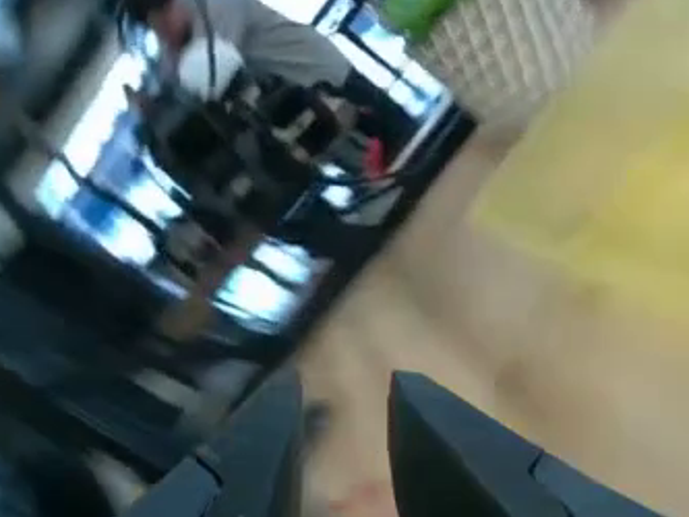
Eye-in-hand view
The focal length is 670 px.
From where the picture was taken, the point at (450, 137) is about 746 millimeters away.
Taking depth into account, the point at (665, 77) and the point at (150, 406) are 663 millimeters apart.
Relative to the camera, the point at (679, 19) sits at a depth of 432 millimeters.
The point at (222, 470) sits 70 millimeters from the camera.
Between the point at (665, 77) and the point at (150, 406), the one that lies farther from the camera is the point at (150, 406).
Looking at the point at (106, 414) and the point at (390, 511), the camera sits closer to the point at (390, 511).
